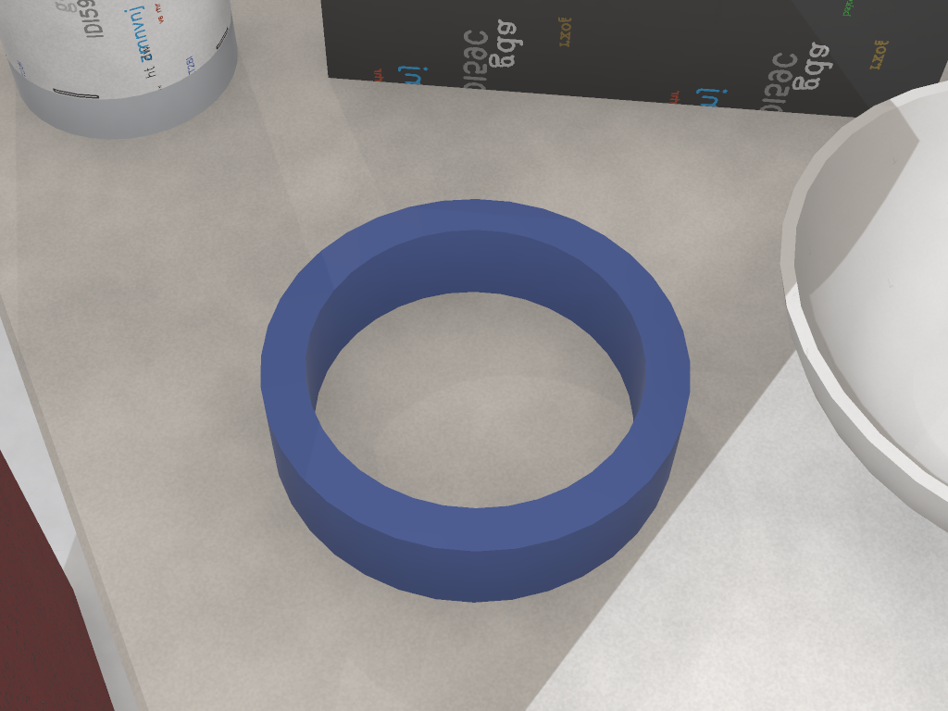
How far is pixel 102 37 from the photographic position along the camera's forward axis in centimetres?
33.8

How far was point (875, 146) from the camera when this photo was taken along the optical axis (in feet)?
1.038

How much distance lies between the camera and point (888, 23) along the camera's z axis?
0.349 meters

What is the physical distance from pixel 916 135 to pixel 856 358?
5.7cm

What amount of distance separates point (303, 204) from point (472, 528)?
0.398ft

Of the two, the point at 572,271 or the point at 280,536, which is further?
the point at 572,271

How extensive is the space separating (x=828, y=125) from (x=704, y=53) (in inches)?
1.69

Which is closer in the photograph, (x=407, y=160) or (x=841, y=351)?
(x=841, y=351)

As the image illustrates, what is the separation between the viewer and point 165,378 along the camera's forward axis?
321 millimetres

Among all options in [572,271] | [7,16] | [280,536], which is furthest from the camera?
[7,16]

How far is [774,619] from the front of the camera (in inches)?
11.30

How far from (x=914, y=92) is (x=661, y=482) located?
11.3 centimetres

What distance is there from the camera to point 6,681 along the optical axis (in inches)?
24.52

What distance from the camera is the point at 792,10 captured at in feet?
1.142

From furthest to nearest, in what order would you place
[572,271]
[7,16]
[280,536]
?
[7,16], [572,271], [280,536]

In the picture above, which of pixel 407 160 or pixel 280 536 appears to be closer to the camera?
pixel 280 536

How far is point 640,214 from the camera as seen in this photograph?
0.355 metres

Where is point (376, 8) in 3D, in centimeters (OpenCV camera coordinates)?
(-2.7, -9.4, 36.0)

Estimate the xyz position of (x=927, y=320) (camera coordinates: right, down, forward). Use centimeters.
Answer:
(11.3, -0.9, 33.0)

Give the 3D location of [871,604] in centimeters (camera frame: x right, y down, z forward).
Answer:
(8.7, 5.4, 29.0)

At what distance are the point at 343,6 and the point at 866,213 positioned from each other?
0.490 feet

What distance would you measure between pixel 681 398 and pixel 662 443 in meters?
0.013

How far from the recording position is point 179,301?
33.5 cm
